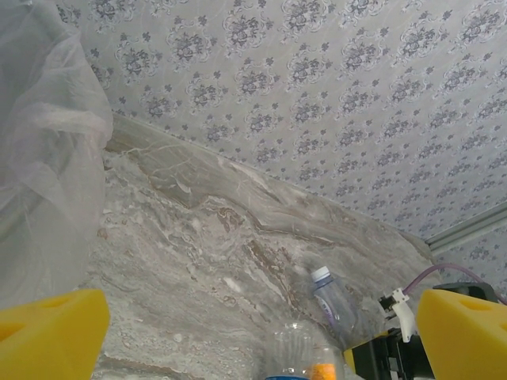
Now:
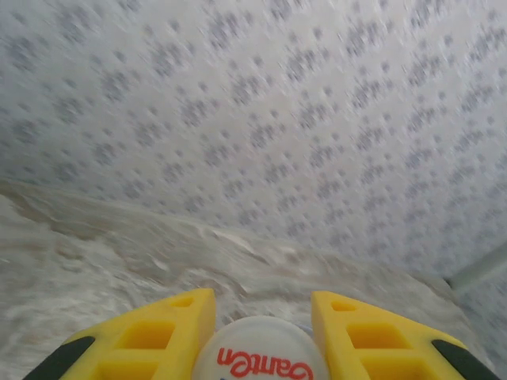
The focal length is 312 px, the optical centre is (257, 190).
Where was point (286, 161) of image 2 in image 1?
[320, 101]
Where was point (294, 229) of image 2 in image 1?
[307, 173]
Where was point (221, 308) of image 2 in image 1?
[240, 236]
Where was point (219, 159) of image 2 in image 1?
[255, 88]
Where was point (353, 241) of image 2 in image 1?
[357, 194]
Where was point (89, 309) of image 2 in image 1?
[117, 218]
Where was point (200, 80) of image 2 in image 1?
out of view
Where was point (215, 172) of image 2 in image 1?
[247, 102]
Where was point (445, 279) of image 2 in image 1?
[425, 241]
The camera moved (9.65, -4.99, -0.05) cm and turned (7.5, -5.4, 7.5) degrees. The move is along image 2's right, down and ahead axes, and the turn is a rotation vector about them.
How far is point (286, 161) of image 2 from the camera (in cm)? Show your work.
Same point in image 1: (320, 101)
Lens distortion: small
Corrected for the turn = (320, 101) rotated by (-7.5, 5.4, -7.5) degrees = (339, 133)
Parallax in x = 339 - 286 = 53 px
Pixels from centre = 339 - 257 = 82 px
Depth = (focal length * move right - pixels from centre * move ahead) / parallax = (312 * 9.65 - 82 * (-0.05)) / 53 = (3010.8 - (-4.1)) / 53 = 3014.9 / 53 = 56.9 cm
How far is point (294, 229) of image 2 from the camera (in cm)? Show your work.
Same point in image 1: (307, 173)
Lens distortion: small
Corrected for the turn = (307, 173) rotated by (-7.5, 5.4, -7.5) degrees = (338, 205)
Parallax in x = 338 - 294 = 44 px
Pixels from centre = 338 - 257 = 81 px
Depth = (focal length * move right - pixels from centre * move ahead) / parallax = (312 * 9.65 - 81 * (-0.05)) / 44 = (3010.8 - (-4.05)) / 44 = 3014.85 / 44 = 68.5 cm
